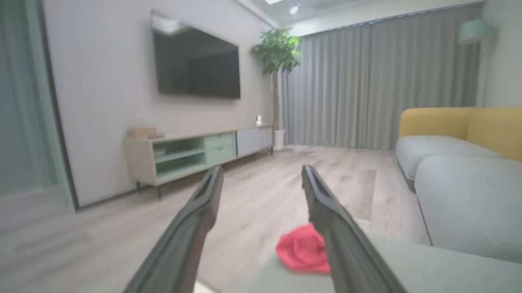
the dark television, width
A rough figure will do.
Somewhere near 2ft.

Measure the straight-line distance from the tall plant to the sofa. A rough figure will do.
I'd say 8ft.

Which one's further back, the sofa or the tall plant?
the tall plant

